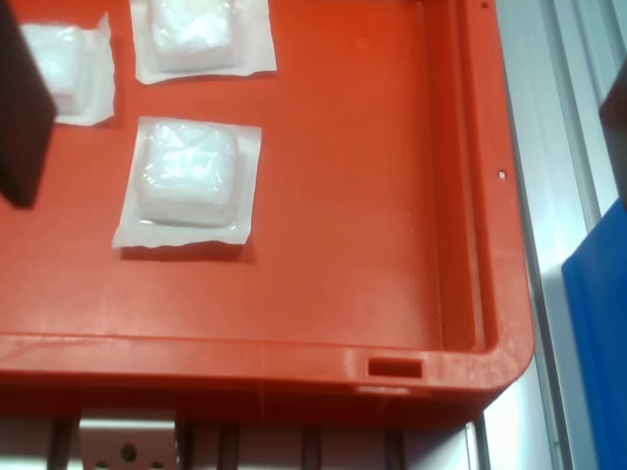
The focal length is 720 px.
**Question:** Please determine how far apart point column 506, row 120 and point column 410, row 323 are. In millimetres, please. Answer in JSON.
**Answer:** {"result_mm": 113}

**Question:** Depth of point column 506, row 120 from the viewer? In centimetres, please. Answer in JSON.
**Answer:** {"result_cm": 33.9}

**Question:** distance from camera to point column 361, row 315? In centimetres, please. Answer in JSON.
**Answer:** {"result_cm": 37.4}

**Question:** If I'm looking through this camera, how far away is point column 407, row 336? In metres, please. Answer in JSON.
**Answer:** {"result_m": 0.370}

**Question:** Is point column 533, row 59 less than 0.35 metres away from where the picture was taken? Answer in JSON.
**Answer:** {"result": false}

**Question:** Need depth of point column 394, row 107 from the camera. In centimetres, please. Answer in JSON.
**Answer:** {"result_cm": 43.4}

